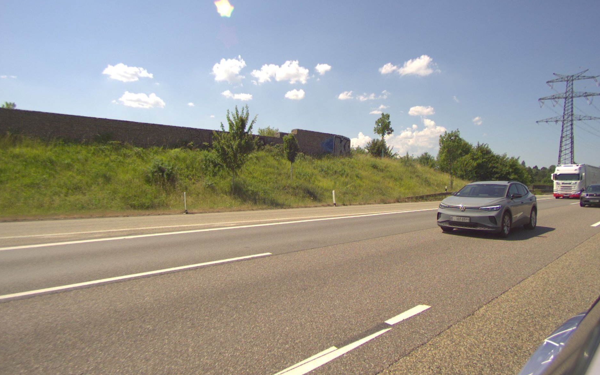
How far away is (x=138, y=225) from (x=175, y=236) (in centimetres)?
316

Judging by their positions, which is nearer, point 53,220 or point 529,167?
point 53,220

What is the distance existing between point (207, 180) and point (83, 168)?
7.30 m

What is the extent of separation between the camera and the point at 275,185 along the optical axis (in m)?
24.4

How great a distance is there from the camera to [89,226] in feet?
35.4

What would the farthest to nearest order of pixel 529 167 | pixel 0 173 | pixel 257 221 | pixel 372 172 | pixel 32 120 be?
pixel 529 167, pixel 372 172, pixel 32 120, pixel 0 173, pixel 257 221

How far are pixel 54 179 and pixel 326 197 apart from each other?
17.5m

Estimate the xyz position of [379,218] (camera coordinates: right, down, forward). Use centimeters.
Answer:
(332, 124, 1338)

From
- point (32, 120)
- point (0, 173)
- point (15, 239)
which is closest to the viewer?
point (15, 239)

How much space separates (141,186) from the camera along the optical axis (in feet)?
64.3

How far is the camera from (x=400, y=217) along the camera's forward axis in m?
13.9

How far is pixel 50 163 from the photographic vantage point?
18643 mm

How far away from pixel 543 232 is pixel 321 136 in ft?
83.4

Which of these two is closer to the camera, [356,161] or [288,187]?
[288,187]

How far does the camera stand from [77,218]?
13.3 meters

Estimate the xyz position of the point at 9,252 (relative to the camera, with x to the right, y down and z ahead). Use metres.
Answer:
(-6.02, 1.30, 6.62)

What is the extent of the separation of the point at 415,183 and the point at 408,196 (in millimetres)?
7515

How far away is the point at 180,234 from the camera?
901 centimetres

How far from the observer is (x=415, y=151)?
51.5m

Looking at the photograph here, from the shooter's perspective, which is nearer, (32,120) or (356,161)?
(32,120)

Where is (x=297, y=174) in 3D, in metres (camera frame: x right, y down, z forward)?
(-0.18, -0.96, 25.45)

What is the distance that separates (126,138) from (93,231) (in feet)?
51.1

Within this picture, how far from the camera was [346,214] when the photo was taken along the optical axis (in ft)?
49.6
